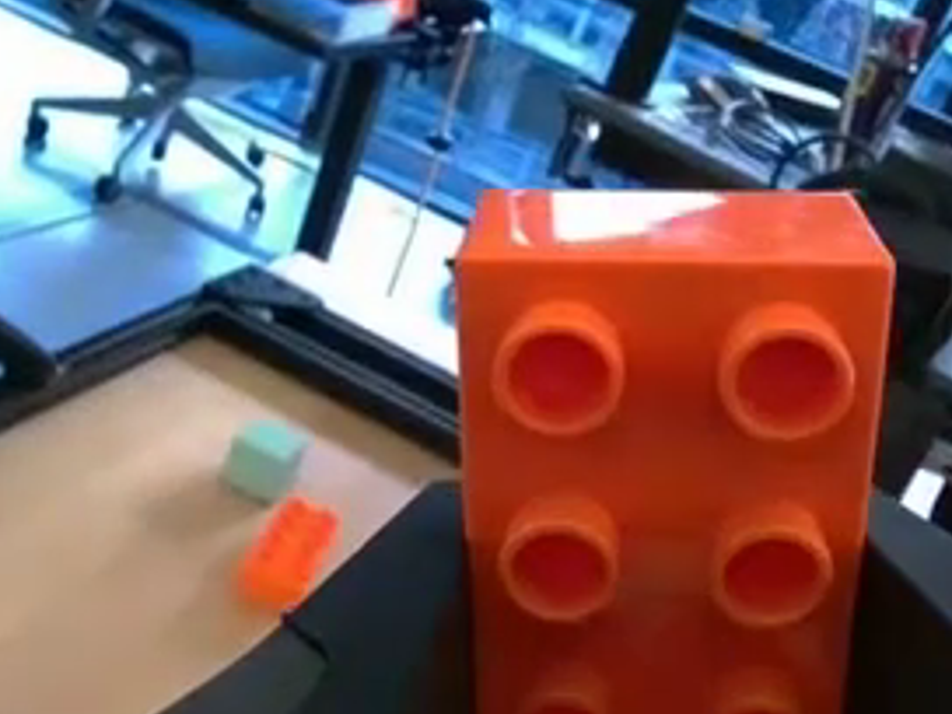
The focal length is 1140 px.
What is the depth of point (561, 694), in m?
0.092
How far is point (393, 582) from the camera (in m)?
0.083
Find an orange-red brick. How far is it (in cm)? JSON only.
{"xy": [673, 554], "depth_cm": 9.0}
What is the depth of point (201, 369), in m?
0.713
